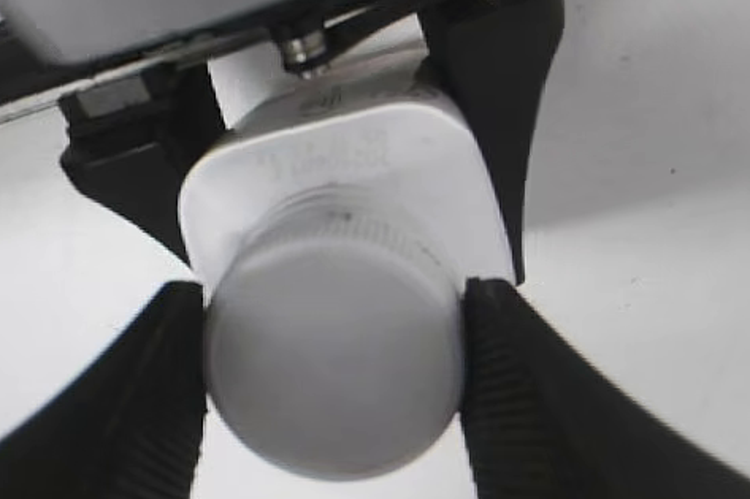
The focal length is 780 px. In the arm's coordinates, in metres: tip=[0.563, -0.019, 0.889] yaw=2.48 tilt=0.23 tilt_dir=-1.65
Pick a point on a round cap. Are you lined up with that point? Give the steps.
Round cap: pixel (333, 366)
Spot straight below the gripper: (337, 340)
Error right in the image ≈ 0.001 m
Error up in the image ≈ 0.001 m
Image right, in the arm's axes = (cos(yaw), sin(yaw)) = (cos(2.48), sin(2.48)) = (-0.789, 0.614)
Image up, in the arm's axes = (-sin(yaw), cos(yaw)) = (-0.614, -0.789)
Move = error right × image right + error up × image up = 0.001 × (-0.789, 0.614) + 0.001 × (-0.614, -0.789) = (-0.001, 0.000) m
New position = tip + move = (0.563, -0.019) + (-0.001, 0.000) = (0.562, -0.019) m
Distance to move = √((-0.001)² + 0.000²) = 0.001 m
Lined up (within 0.02 m)? 0.001 < 0.02, so yes
